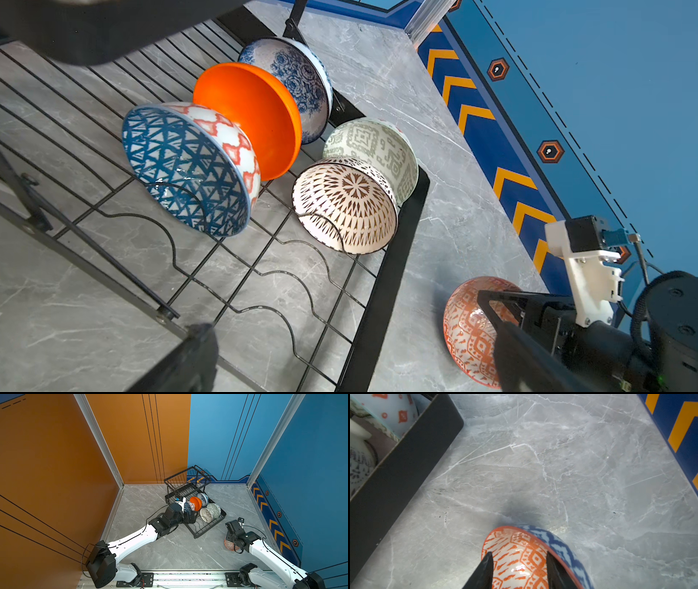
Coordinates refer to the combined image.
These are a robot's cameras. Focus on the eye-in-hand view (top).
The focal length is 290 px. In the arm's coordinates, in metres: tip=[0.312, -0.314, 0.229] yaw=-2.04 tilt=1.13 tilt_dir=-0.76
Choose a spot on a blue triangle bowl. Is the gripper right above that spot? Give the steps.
Blue triangle bowl: at (186, 169)
Going straight down, the gripper lands at: (226, 365)
Offset right in the image: about -0.076 m
Offset up in the image: about 0.149 m
Image right, in the arm's axes = (cos(yaw), sin(yaw)) = (cos(-2.04), sin(-2.04)) = (-0.452, -0.892)
Image up, in the arm's axes = (-sin(yaw), cos(yaw)) = (0.892, -0.452)
Move = offset right * image right + offset up * image up = -0.076 * (-0.452, -0.892) + 0.149 * (0.892, -0.452) = (0.167, 0.000) m
Goal = tip + move = (0.312, -0.314) + (0.167, 0.000) = (0.479, -0.314) m
Distance to move = sqrt(0.167^2 + 0.000^2) = 0.167 m
Lined up (within 0.02 m)? 0.167 >= 0.02, so no
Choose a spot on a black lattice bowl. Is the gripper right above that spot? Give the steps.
Black lattice bowl: at (345, 203)
Going straight down, the gripper lands at: (226, 365)
Offset right in the image: about 0.093 m
Offset up in the image: about 0.155 m
Image right, in the arm's axes = (cos(yaw), sin(yaw)) = (cos(-2.04), sin(-2.04)) = (-0.452, -0.892)
Image up, in the arm's axes = (-sin(yaw), cos(yaw)) = (0.892, -0.452)
Move = offset right * image right + offset up * image up = 0.093 * (-0.452, -0.892) + 0.155 * (0.892, -0.452) = (0.096, -0.153) m
Goal = tip + move = (0.312, -0.314) + (0.096, -0.153) = (0.408, -0.467) m
Distance to move = sqrt(0.096^2 + (-0.153)^2) = 0.181 m
Lined up (within 0.02 m)? 0.181 >= 0.02, so no
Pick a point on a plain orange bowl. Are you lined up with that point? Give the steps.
Plain orange bowl: at (251, 115)
Going straight down, the gripper lands at: (226, 365)
Offset right in the image: about -0.034 m, after correcting for the viewing angle (in raw pixels, the point is right of the landing spot)
Offset up in the image: about 0.202 m
Image right, in the arm's axes = (cos(yaw), sin(yaw)) = (cos(-2.04), sin(-2.04)) = (-0.452, -0.892)
Image up, in the arm's axes = (-sin(yaw), cos(yaw)) = (0.892, -0.452)
Move = offset right * image right + offset up * image up = -0.034 * (-0.452, -0.892) + 0.202 * (0.892, -0.452) = (0.196, -0.061) m
Goal = tip + move = (0.312, -0.314) + (0.196, -0.061) = (0.508, -0.375) m
Distance to move = sqrt(0.196^2 + (-0.061)^2) = 0.205 m
Lined up (within 0.02 m)? 0.205 >= 0.02, so no
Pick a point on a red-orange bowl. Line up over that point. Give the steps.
Red-orange bowl: at (468, 331)
Going straight down, the gripper lands at: (226, 365)
Offset right in the image: about 0.268 m
Offset up in the image: about 0.033 m
Image right, in the arm's axes = (cos(yaw), sin(yaw)) = (cos(-2.04), sin(-2.04)) = (-0.452, -0.892)
Image up, in the arm's axes = (-sin(yaw), cos(yaw)) = (0.892, -0.452)
Move = offset right * image right + offset up * image up = 0.268 * (-0.452, -0.892) + 0.033 * (0.892, -0.452) = (-0.092, -0.254) m
Goal = tip + move = (0.312, -0.314) + (-0.092, -0.254) = (0.220, -0.568) m
Distance to move = sqrt((-0.092)^2 + (-0.254)^2) = 0.270 m
Lined up already (within 0.02 m)? 0.270 >= 0.02, so no
